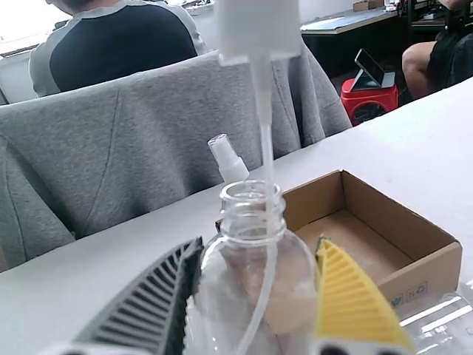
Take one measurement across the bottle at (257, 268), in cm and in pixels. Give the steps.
Physical size ≈ 4.6 cm
Edge pixels: (200, 266), (314, 270)
Apparent size = √((314 − 200)² + (270 − 266)²) = 114 px
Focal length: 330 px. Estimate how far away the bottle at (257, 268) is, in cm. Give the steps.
Distance = focal length × physical size / apparent size = 330 × 4.6 / 114 = 13.3 cm
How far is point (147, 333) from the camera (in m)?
0.100
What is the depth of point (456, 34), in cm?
146.6
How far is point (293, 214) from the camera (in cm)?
36.2
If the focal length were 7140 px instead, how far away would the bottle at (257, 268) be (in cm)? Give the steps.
Distance = focal length × physical size / apparent size = 7140 × 4.6 / 114 = 288.1 cm
